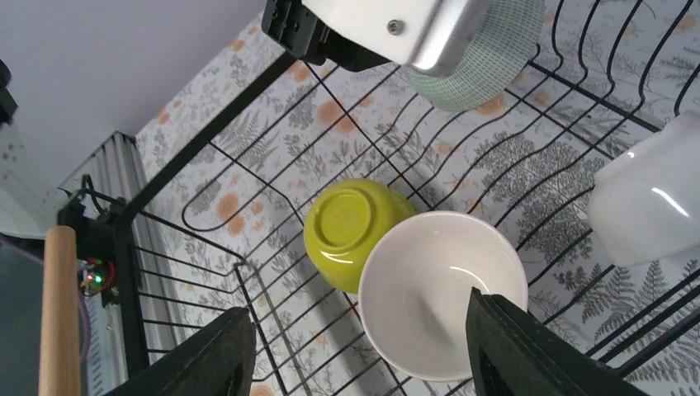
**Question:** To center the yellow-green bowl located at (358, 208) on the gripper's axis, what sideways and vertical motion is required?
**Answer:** Left: 0.1 inches, then down: 2.7 inches.

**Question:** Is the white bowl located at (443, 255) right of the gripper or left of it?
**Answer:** Right.

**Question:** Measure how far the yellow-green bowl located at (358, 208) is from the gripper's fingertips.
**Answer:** 8.6 inches.

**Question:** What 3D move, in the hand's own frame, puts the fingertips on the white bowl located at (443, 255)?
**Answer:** Right: 2.7 inches, then down: 3.6 inches, then forward: 6.7 inches.

